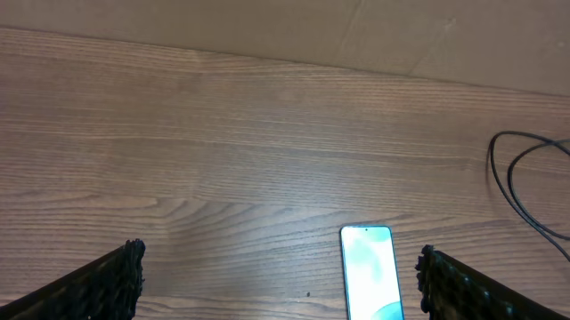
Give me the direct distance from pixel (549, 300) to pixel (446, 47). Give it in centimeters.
41.5 centimeters.
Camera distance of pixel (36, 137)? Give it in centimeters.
39.9 centimeters.
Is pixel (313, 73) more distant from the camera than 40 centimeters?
Yes.
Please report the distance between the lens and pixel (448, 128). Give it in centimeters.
50.5 centimeters.
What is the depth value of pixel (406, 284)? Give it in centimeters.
40.5 centimeters.
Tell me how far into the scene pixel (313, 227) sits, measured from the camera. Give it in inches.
16.3 inches.
